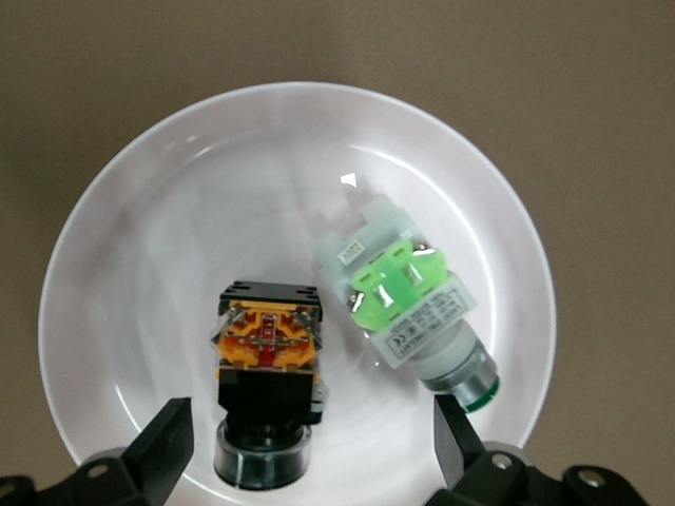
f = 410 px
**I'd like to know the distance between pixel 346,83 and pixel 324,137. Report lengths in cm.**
around 2.4 centimeters

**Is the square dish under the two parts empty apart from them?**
Yes, but the dish is round, not square.

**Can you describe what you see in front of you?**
A round white dish sits on a plain brown surface, with two components that look like push-button switches lying in it. One is black and orange, and the other is whitish with a bright green section and a metallic end. Your two black gripper fingers reach in from the bottom of the view.

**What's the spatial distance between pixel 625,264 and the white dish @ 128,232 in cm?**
around 20.2 centimeters

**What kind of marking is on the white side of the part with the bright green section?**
It has a pale label printed with small dark text and symbols, including a CE mark.

